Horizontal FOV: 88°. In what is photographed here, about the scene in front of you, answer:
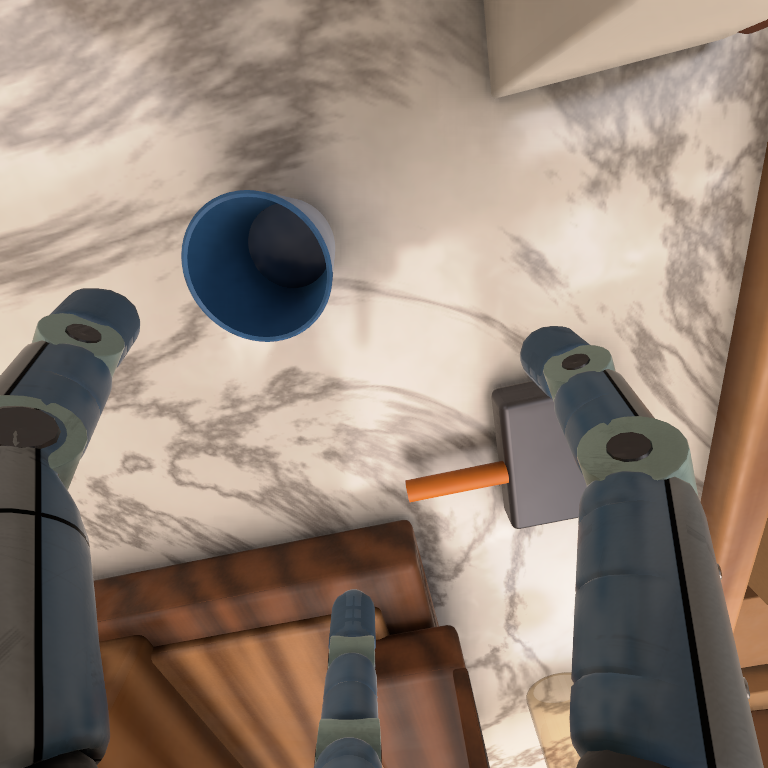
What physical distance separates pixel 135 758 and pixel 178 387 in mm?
291

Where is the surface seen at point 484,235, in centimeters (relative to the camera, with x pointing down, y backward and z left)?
(-9.7, -25.9, -6.6)

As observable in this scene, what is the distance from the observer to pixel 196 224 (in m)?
0.17

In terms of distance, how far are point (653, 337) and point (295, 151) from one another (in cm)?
28.2

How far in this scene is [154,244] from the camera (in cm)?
25.3

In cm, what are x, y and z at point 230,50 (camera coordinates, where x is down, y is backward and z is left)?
(-17.9, -21.1, 8.2)

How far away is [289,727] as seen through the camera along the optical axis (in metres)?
0.40

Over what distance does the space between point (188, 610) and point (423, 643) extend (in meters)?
0.20

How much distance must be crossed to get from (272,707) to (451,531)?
24.5 centimetres

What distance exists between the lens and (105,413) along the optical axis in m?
0.31

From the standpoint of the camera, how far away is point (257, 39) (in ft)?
0.69

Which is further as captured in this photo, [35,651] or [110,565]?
[110,565]

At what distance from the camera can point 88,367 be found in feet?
0.27

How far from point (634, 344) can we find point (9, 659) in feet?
1.14

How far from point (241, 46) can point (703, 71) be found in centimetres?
25.8

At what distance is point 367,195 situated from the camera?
245 millimetres

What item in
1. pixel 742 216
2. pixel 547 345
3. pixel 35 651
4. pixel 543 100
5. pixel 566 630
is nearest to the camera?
pixel 35 651

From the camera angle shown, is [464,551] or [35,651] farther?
[464,551]

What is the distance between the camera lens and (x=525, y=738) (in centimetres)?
56.9

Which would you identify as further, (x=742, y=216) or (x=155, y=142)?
(x=742, y=216)

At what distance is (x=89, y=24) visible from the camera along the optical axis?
0.671 feet

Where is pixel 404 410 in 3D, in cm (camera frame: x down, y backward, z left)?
(2.1, -31.6, -1.6)

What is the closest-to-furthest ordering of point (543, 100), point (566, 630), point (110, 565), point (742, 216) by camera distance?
1. point (543, 100)
2. point (742, 216)
3. point (110, 565)
4. point (566, 630)
